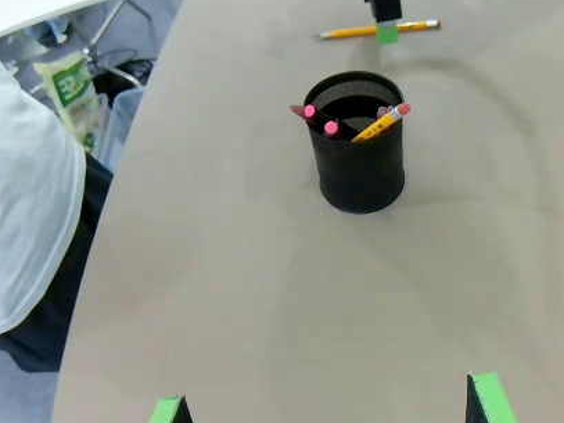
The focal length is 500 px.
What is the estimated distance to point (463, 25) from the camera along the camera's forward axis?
58.5 centimetres

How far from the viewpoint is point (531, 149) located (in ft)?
1.519

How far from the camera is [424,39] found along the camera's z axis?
58.2 centimetres

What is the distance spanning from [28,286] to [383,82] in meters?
0.520

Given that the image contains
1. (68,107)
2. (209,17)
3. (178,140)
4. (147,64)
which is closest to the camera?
(178,140)

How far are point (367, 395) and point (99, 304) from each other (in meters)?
0.271

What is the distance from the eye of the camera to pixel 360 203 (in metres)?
0.450

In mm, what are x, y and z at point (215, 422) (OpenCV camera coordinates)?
(-56, 169, 382)

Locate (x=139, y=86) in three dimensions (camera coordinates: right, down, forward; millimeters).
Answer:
(-583, -511, 1959)

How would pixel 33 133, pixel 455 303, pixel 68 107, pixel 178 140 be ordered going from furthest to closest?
pixel 68 107, pixel 33 133, pixel 178 140, pixel 455 303

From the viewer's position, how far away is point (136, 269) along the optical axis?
0.480m

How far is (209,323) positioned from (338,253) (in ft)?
0.427

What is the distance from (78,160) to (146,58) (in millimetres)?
1673

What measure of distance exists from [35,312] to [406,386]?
1.809 ft

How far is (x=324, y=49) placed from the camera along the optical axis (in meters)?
0.603

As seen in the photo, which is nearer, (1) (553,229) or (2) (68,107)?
(1) (553,229)

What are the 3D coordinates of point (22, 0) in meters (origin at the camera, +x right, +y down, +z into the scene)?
(-0.575, -0.473, 0.947)

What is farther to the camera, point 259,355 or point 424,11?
point 424,11

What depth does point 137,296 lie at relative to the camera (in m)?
0.463

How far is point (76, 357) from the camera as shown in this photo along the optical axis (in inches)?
17.34

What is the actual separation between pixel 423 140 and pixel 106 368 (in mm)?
379

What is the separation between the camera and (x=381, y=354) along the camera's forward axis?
38.5 cm
